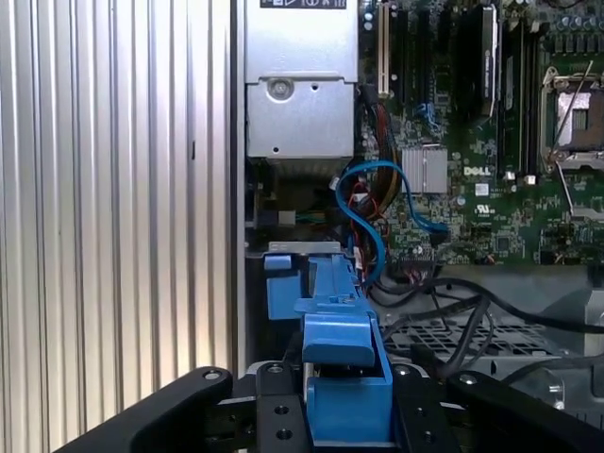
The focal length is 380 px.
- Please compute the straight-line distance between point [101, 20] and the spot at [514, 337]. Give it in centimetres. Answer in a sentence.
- The spot at [514, 337] lies at a distance from point [101, 20] of about 50.8cm.
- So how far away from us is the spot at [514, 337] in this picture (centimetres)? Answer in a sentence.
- The range from the camera to the spot at [514, 337] is 33.8cm.
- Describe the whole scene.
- A black gripper holds a plastic part over the inside of an open computer case. A green circuit board with cables and a metal power supply box is visible inside the case. To the left is a ridged, light-coloured surface.
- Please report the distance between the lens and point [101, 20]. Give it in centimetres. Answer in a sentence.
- Point [101, 20] is at a depth of 37.7cm.
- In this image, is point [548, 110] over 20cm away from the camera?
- yes
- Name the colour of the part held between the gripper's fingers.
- Blue
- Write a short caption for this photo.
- A gripper works inside an open desktop computer.
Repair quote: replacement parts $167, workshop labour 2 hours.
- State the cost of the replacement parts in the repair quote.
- $167
